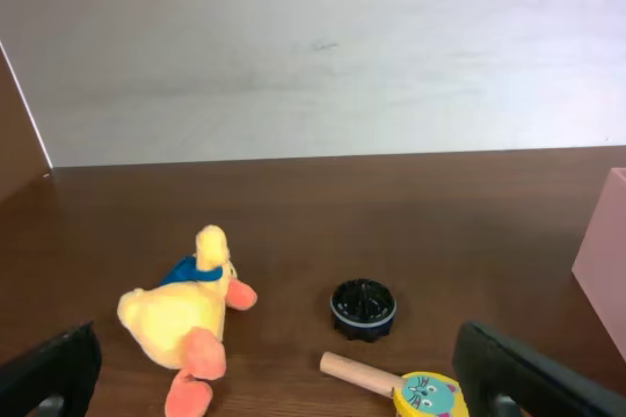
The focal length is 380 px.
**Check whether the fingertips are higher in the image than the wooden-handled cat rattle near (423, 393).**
yes

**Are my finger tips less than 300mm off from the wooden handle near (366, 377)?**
yes

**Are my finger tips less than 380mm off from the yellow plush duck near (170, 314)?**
yes

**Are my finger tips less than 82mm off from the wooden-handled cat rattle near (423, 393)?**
no

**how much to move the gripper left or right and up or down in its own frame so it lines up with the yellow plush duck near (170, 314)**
77mm to the left, 113mm down

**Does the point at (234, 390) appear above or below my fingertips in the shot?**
below

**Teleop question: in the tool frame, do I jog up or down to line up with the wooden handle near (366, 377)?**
down

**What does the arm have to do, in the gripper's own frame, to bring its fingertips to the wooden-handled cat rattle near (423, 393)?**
92mm to the right, 138mm down, 92mm forward

